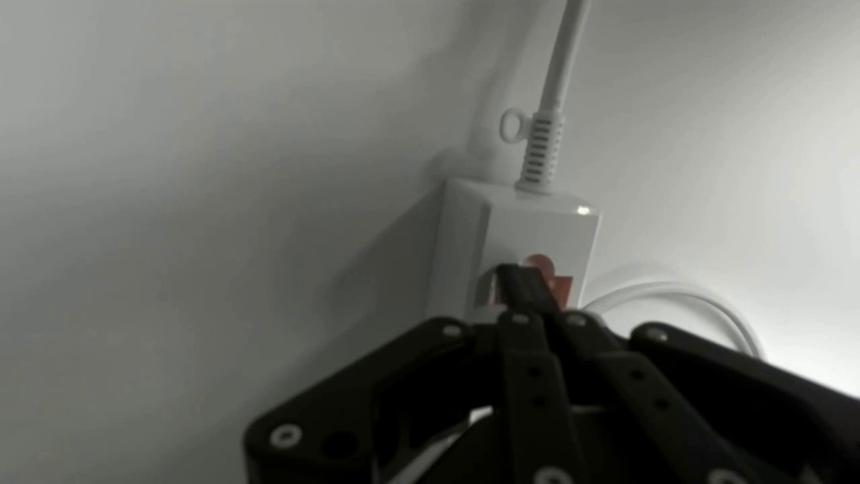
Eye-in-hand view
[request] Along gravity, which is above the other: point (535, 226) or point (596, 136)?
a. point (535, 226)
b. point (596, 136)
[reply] a. point (535, 226)
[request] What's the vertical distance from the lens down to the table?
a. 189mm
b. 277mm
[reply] a. 189mm
